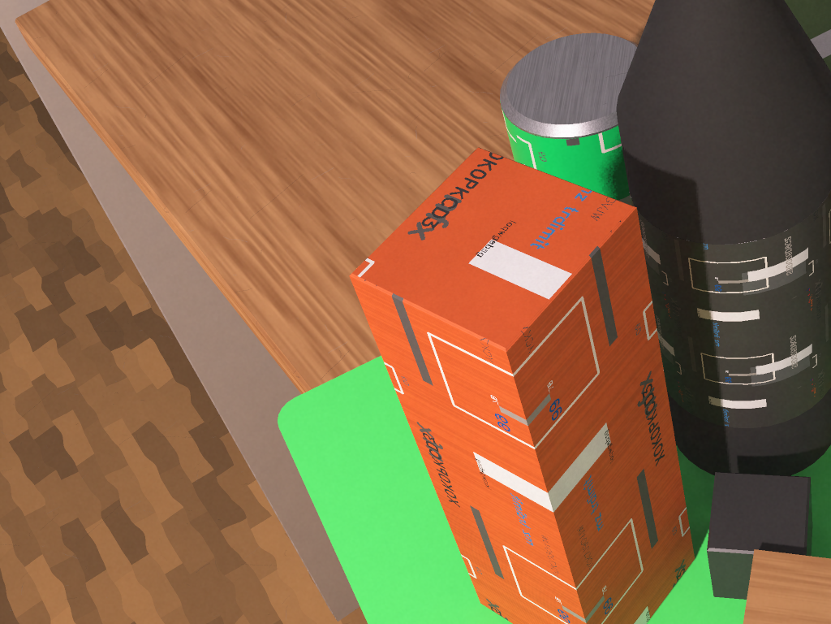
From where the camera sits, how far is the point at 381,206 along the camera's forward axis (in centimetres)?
76.7

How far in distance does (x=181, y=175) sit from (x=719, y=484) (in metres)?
0.42

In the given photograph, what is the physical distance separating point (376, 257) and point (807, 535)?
0.22m

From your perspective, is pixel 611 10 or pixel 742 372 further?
pixel 611 10

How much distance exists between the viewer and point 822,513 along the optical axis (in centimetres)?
56.8

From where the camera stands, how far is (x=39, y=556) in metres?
1.83

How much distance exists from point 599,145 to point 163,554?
1313mm

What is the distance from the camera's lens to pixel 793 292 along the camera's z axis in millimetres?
501

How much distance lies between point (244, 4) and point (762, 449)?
537 millimetres

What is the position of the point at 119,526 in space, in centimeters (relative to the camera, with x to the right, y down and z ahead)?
(-40.5, 29.4, 183.5)

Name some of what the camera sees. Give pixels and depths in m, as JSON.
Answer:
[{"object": "box", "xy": [536, 391], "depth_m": 0.413}]

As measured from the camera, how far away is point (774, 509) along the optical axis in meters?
0.53

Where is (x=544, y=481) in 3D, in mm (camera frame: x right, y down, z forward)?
(42, 55, 439)

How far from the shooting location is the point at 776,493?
53.6cm

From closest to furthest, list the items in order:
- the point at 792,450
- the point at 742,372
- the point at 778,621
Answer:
the point at 778,621, the point at 742,372, the point at 792,450

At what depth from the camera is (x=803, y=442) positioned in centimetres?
57.0

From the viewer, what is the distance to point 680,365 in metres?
0.55

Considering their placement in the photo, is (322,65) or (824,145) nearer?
(824,145)
